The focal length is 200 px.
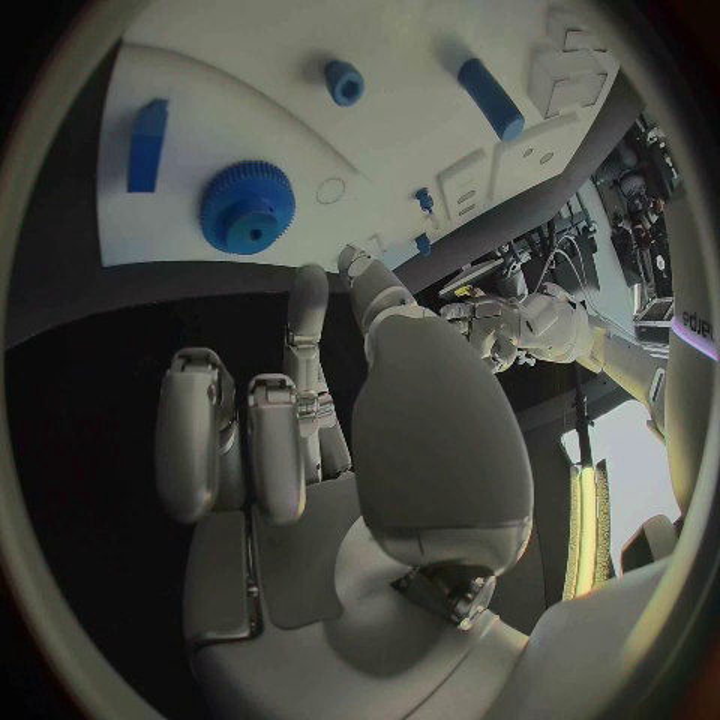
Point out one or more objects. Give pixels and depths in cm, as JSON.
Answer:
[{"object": "blue gear", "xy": [246, 204], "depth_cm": 9.3}]

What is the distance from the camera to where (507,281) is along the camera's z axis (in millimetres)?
1262

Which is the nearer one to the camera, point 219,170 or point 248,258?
point 219,170

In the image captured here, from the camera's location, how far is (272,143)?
79 millimetres

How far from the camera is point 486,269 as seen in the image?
129.5cm

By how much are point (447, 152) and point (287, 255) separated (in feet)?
0.563

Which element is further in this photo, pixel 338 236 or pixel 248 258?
pixel 338 236

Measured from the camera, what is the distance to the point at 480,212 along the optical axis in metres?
0.251

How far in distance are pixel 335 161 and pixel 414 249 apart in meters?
0.249

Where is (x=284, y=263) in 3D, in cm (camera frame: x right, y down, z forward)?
(-7.5, -8.3, 19.9)

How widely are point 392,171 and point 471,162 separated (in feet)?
0.278

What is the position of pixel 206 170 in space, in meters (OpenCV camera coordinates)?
(-0.078, -0.080, 0.071)

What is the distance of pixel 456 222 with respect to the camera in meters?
0.259

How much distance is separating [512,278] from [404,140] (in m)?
1.667

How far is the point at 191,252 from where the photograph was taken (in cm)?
11.4

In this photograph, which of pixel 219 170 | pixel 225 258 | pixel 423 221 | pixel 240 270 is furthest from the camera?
pixel 423 221

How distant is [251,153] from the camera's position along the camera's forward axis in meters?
0.078

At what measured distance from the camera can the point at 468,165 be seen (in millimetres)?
140
